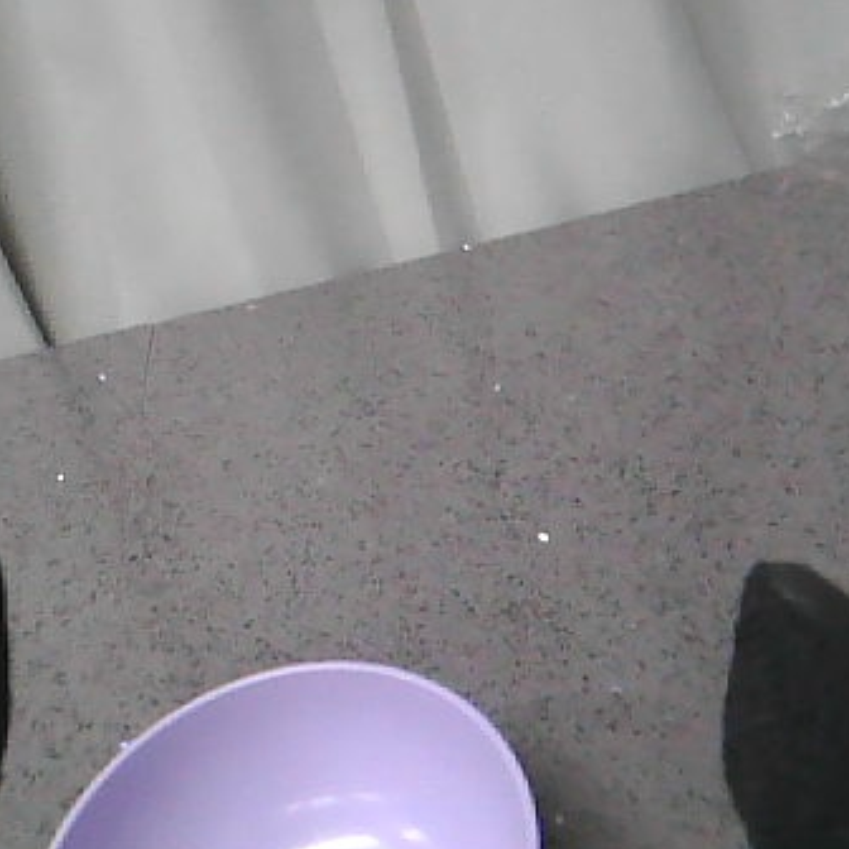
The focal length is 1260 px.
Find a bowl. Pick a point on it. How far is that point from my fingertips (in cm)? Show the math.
Where the fingertips would meet: at (378, 651), depth ≈ 12.0 cm
Bowl: at (324, 819), depth ≈ 37.5 cm
Ahead = object depth - fingertip depth = 37.5 - 12.0 = 25.5 cm
Right of the fingertips ≈ -1.6 cm
Down from the fingertips ≈ 11.3 cm
Total distance = sqrt(ahead^2 + right^2 + down^2) = sqrt(25.5^2 + (-1.6)^2 + 11.3^2) = 27.9 cm
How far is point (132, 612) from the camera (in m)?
0.511
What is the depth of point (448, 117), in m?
0.708
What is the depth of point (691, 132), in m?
0.710
